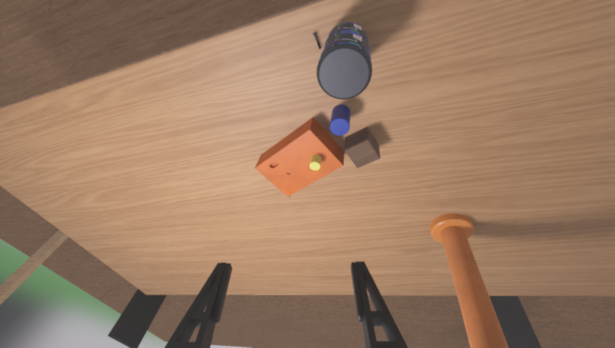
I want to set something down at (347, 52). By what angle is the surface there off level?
2 deg.
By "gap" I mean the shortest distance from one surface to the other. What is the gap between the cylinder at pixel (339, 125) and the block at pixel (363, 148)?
3 centimetres.
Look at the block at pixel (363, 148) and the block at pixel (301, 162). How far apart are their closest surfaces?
2 centimetres.
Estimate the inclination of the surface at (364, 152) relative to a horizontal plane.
0 deg.
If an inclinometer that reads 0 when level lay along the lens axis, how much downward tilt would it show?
49 deg.
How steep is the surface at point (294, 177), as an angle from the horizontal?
0 deg.
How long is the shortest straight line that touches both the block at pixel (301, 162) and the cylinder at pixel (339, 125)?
3 centimetres.
